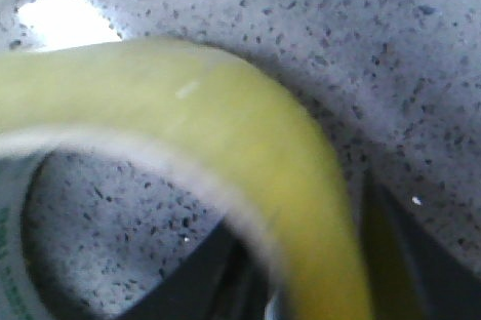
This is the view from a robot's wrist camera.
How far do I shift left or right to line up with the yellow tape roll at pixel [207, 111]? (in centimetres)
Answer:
Just about 1.8 cm left.
